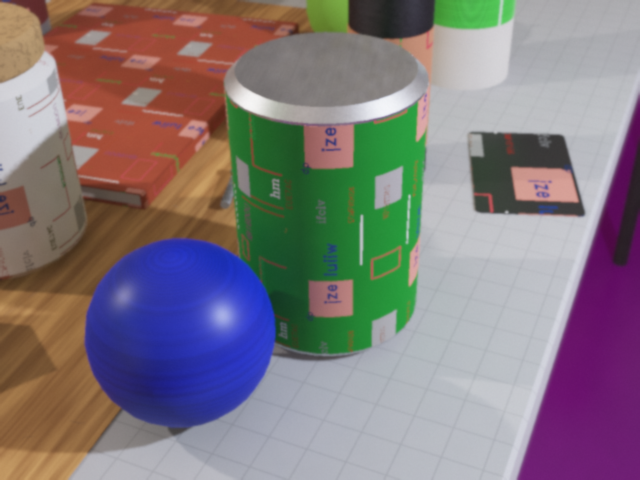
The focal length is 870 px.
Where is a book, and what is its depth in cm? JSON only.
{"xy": [146, 91], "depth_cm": 53.1}
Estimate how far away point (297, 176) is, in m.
0.296
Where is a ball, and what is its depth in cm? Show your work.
Location: (179, 333)
Edges: (85, 333), (274, 333)
Apparent size = 274 - 85 = 189 px
Real size ≈ 6.4 cm
Distance from the camera = focal length × real size / apparent size = 870 × 6.4 / 189 = 29.5 cm
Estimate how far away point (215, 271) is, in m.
0.288
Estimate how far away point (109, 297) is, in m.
0.285
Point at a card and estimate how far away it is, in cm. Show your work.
Location: (523, 175)
Edges: (472, 172), (574, 175)
Apparent size = √((574 - 472)² + (175 - 172)²) = 102 px
Real size ≈ 5.3 cm
Distance from the camera = focal length × real size / apparent size = 870 × 5.3 / 102 = 45.2 cm
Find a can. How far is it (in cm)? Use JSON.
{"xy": [330, 185], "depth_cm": 29.6}
